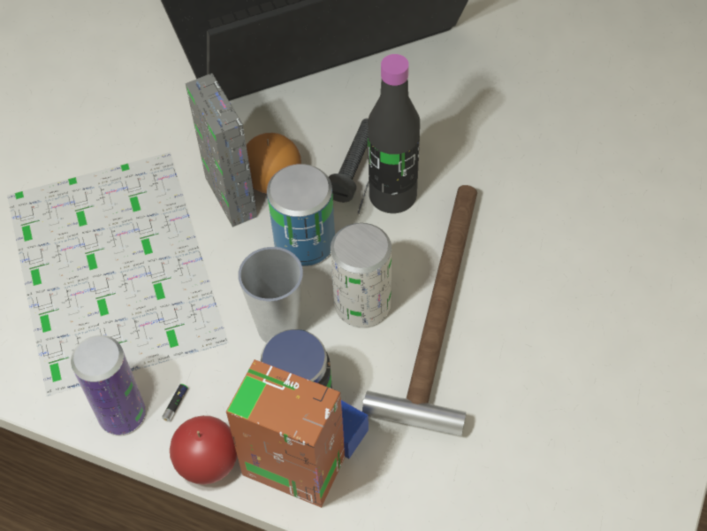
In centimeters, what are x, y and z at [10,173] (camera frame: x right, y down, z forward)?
(-43.7, -11.8, 142.0)

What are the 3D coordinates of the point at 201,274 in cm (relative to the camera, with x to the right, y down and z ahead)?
(-18.2, 1.1, 132.9)

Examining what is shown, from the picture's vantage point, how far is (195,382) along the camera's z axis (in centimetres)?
124.9

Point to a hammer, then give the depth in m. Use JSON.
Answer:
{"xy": [432, 336], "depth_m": 1.246}

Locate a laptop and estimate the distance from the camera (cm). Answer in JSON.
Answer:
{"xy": [296, 35], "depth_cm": 135.1}

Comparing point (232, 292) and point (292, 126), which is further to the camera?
point (292, 126)

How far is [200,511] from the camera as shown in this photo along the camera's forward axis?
6.927 feet

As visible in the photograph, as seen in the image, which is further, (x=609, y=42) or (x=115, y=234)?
(x=609, y=42)

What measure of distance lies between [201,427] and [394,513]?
220 millimetres

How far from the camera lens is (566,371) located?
4.094 feet

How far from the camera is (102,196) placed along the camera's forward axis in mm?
1396

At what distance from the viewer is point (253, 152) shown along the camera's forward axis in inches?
52.99

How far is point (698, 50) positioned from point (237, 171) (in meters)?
0.669

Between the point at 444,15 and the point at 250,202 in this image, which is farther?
the point at 444,15

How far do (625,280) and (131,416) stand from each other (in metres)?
0.588

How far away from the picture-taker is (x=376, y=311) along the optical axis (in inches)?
49.54

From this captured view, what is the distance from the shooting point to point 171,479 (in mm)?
1187

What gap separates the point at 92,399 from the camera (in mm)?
1146

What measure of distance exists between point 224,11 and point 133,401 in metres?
0.625
